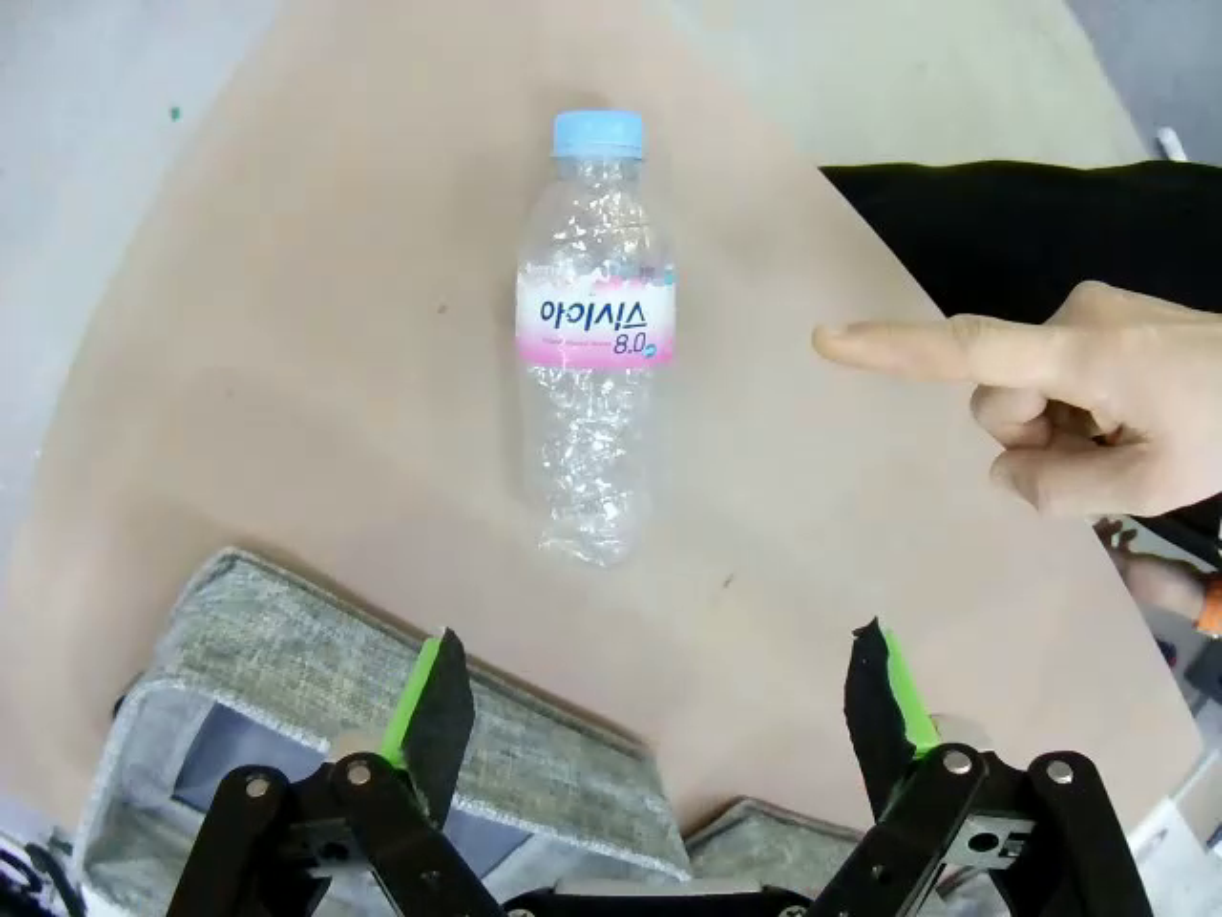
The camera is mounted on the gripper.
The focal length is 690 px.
Tell me how wide the bottle at pixel [594, 356] is. 57 mm
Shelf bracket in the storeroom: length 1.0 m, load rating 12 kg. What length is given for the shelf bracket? The shelf bracket's length is given as 1.0 m.
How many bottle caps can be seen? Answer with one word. One
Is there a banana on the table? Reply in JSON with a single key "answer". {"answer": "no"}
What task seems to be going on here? Picking up a pointed-at object
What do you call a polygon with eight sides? An octagon
